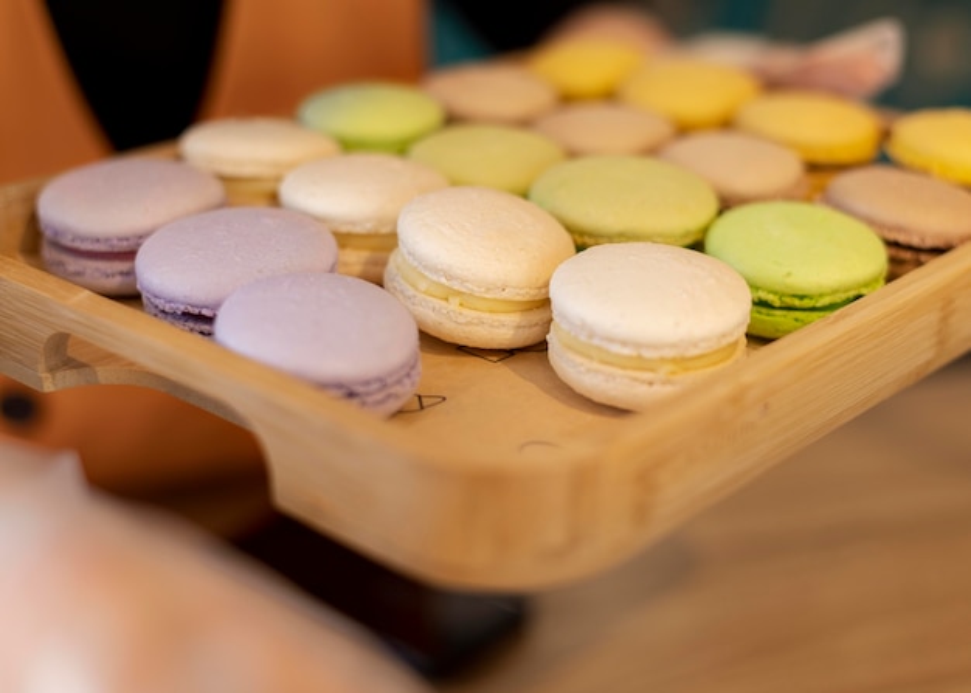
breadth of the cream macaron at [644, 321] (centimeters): 4.5
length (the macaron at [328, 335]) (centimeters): 4.4
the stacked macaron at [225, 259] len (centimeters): 4.5
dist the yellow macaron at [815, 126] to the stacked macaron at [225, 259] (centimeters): 18.9
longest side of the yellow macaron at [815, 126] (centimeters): 4.2
